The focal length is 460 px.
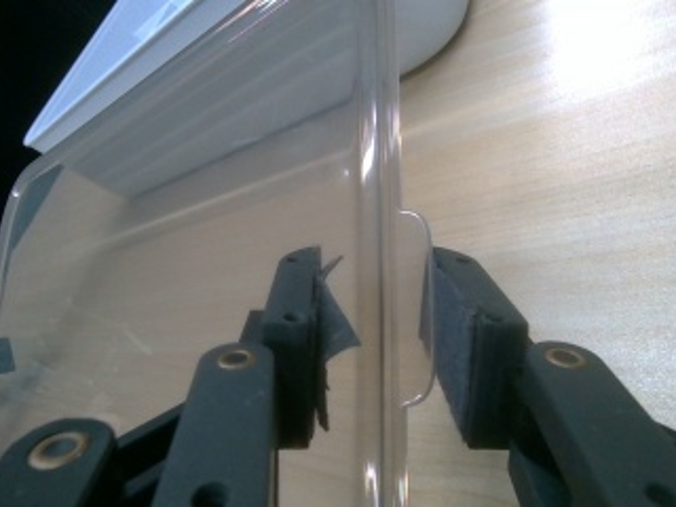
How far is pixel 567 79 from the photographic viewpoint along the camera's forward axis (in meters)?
0.157

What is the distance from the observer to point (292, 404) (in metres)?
0.075

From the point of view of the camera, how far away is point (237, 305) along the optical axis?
0.210 meters

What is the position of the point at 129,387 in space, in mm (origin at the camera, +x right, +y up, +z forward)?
(-109, -71, 239)

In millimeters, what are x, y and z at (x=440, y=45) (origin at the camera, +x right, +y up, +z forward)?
(44, 89, 197)

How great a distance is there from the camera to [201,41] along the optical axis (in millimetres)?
196

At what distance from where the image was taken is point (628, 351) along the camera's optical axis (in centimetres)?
10.8

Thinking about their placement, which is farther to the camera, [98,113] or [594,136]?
[98,113]

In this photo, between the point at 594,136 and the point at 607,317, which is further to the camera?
the point at 594,136

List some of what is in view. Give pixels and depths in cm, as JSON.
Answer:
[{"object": "tray", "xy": [201, 64], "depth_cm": 21.0}, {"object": "lid", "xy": [201, 243], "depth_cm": 24.9}]

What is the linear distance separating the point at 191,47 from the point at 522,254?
6.40 inches

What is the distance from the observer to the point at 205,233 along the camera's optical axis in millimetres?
250

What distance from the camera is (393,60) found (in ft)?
0.644

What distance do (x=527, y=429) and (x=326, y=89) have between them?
0.179 m

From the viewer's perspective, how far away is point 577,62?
15.7cm

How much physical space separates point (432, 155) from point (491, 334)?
12.1cm

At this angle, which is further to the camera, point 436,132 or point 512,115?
point 436,132

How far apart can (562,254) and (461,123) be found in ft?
0.236
